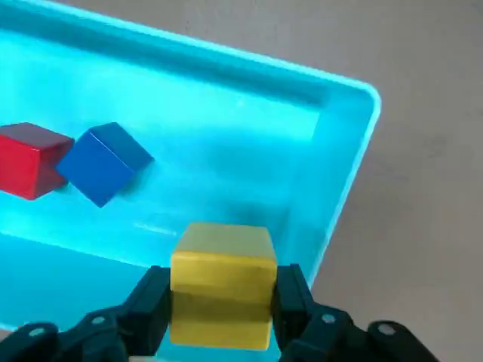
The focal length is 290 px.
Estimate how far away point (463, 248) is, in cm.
30.7
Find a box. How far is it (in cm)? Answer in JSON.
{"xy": [349, 179], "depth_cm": 18.1}
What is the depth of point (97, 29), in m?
0.190
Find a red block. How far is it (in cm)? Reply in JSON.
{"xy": [29, 161], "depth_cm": 23.6}
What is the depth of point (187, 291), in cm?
12.6
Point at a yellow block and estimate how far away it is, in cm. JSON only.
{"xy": [224, 291], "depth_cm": 12.6}
